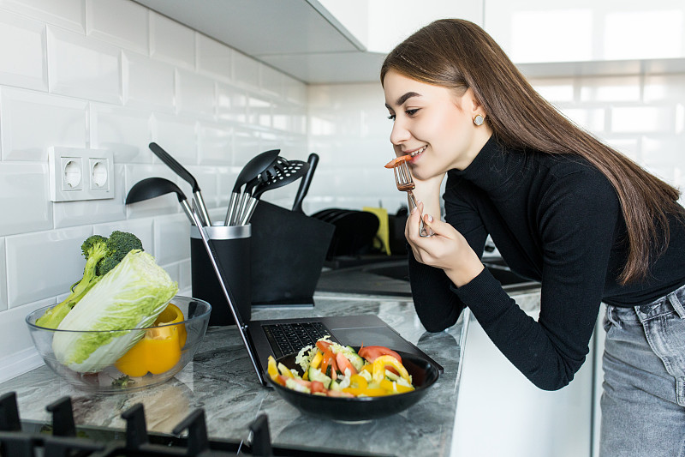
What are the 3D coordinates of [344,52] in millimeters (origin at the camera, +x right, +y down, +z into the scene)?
(6, -510, 1706)

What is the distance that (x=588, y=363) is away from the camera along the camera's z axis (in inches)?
63.2

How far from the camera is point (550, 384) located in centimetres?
92

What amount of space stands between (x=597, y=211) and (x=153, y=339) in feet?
2.17

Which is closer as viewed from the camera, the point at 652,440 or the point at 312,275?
the point at 652,440

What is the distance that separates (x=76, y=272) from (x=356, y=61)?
1134 millimetres

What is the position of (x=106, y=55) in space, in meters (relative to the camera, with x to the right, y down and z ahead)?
(-0.43, -0.31, 1.06)

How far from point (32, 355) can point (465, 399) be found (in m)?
0.82

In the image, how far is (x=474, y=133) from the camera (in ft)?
3.40

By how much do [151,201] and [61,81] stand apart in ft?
1.09

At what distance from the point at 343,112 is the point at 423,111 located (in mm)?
1288

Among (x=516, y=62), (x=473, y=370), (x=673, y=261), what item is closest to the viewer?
(x=673, y=261)

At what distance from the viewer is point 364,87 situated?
7.28ft

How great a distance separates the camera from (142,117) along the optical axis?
1.18m

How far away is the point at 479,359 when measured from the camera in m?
1.36

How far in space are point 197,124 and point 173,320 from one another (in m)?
0.67

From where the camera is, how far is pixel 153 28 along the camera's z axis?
3.98 feet

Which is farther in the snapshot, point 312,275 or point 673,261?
point 312,275

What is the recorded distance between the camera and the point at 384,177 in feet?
7.29

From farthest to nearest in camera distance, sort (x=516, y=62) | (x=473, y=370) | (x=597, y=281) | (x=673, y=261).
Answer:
(x=516, y=62) > (x=473, y=370) > (x=673, y=261) > (x=597, y=281)

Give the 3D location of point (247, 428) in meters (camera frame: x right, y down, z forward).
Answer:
(-0.11, 0.24, 0.69)

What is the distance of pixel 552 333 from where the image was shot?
2.98ft

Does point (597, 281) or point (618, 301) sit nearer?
point (597, 281)
